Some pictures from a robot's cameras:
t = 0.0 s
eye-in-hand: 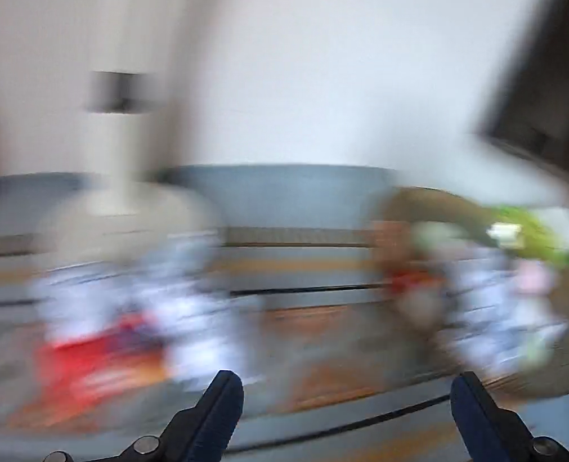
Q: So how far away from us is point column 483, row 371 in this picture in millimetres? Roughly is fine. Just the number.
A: 217
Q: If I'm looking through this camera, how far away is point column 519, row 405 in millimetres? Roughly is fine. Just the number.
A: 237
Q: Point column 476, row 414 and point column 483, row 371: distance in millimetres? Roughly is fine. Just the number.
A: 180
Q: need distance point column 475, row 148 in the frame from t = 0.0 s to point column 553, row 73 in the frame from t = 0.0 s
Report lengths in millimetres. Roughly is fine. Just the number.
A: 191
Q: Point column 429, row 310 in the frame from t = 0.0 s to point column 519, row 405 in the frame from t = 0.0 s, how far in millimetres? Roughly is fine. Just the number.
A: 146
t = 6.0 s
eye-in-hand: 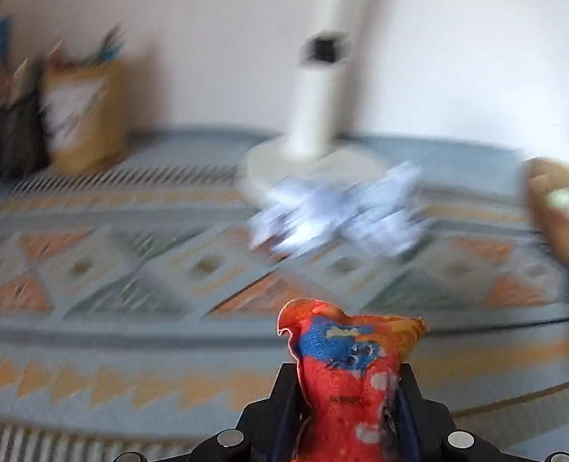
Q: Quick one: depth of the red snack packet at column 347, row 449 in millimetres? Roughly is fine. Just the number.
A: 83
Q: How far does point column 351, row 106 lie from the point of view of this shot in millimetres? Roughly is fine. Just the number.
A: 415
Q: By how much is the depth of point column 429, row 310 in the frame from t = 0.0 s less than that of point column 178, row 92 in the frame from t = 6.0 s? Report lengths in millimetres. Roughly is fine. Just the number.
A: 149
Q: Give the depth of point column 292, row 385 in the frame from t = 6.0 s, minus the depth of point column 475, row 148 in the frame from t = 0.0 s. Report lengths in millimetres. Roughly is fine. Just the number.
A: -362
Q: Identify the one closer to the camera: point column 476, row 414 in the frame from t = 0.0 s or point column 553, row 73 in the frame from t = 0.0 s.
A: point column 476, row 414 in the frame from t = 0.0 s
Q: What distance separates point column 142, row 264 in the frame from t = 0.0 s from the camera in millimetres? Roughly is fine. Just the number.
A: 259
